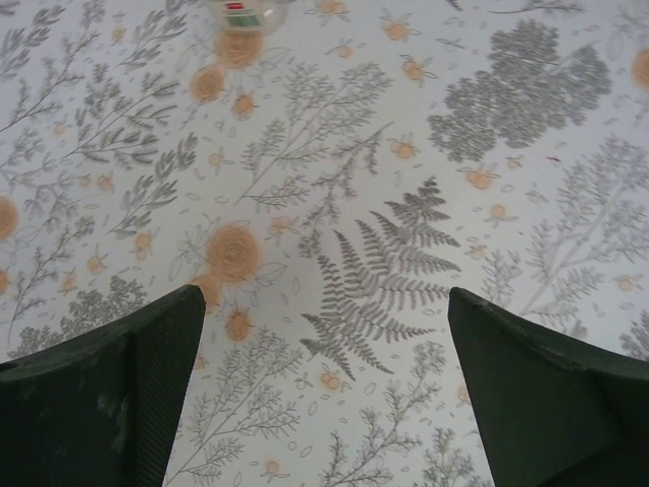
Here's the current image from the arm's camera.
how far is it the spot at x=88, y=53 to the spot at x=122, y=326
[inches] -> 13.5 inches
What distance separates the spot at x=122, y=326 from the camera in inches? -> 4.1 inches
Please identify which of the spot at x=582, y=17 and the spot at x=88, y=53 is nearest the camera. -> the spot at x=582, y=17
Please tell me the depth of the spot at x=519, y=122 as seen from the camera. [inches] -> 11.3 inches
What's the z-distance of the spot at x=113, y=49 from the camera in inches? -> 13.5 inches
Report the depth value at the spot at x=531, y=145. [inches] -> 11.2 inches
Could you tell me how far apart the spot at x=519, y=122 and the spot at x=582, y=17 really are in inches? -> 3.5 inches
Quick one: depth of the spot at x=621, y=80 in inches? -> 11.0 inches
